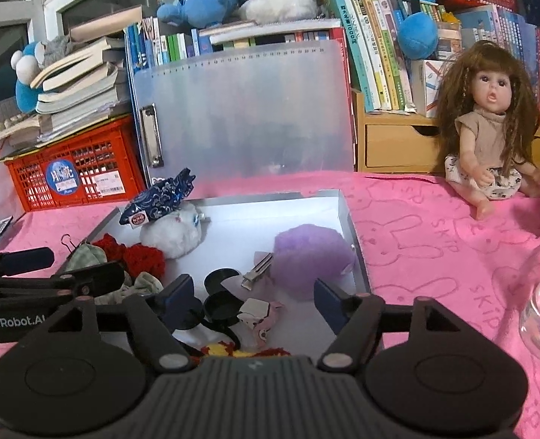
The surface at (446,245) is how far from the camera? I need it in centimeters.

around 26 centimeters

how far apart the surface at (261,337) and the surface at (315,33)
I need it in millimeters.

around 405 millimeters

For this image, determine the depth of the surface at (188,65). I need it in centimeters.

around 36 centimeters

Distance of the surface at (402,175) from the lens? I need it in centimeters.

around 39 centimeters

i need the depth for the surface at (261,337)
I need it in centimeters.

around 19 centimeters

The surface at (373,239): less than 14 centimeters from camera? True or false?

false

